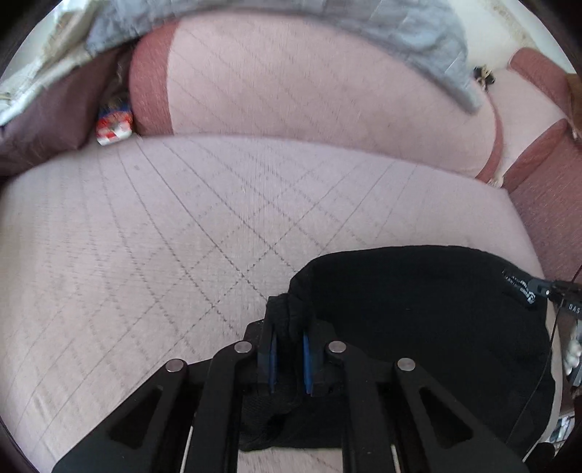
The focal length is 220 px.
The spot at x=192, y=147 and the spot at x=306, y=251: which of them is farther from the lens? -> The spot at x=192, y=147.
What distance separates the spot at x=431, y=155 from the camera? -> About 339 millimeters.
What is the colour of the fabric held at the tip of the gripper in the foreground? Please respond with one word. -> Black
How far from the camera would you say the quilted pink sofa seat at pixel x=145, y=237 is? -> About 176 millimeters.
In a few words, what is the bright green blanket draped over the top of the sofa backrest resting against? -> The draped blanket is grey, not green; it rests on the backrest.
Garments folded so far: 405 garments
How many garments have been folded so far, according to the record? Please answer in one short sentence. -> A total of 405 garments have been folded so far.
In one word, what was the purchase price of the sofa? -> Unknown
